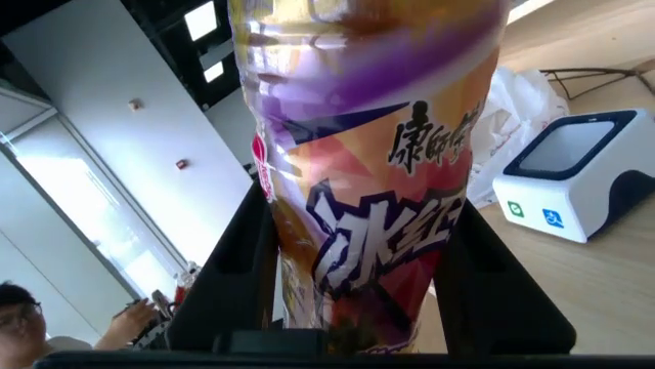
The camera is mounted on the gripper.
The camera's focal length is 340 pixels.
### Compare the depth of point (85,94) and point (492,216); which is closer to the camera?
point (492,216)

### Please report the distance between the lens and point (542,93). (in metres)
about 0.45 metres

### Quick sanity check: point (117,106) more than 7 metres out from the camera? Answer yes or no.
no

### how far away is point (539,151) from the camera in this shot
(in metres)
about 0.33 metres

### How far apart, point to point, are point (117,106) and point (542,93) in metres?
about 3.31 metres

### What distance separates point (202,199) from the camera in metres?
about 3.20 metres

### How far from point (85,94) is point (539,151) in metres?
about 3.56 metres

